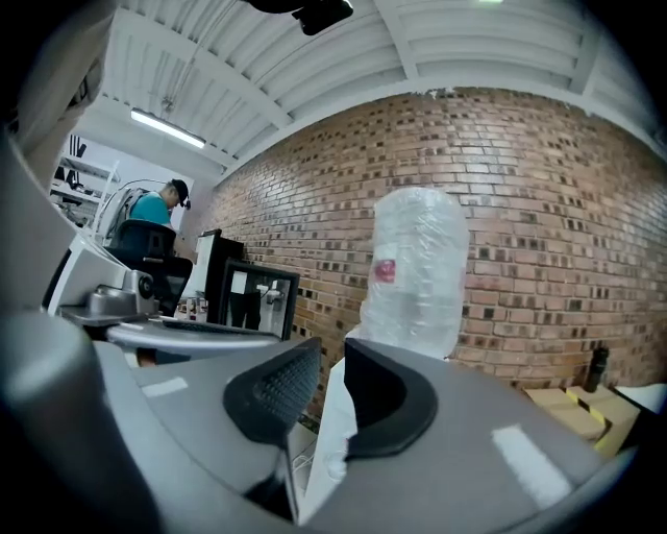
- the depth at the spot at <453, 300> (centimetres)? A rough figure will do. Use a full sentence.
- The spot at <453, 300> has a depth from the camera of 29 centimetres.
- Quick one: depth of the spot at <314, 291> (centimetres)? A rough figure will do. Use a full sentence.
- From where the picture was taken, the spot at <314, 291> is about 89 centimetres away.
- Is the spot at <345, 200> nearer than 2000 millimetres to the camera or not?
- Yes.
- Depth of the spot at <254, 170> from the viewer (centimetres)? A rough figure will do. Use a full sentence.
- In this image, the depth of the spot at <254, 170> is roughly 160 centimetres.
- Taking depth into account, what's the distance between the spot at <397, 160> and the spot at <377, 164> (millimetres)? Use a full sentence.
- Measured point to point, the spot at <397, 160> and the spot at <377, 164> are 113 millimetres apart.
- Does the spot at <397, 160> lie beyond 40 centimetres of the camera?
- Yes.
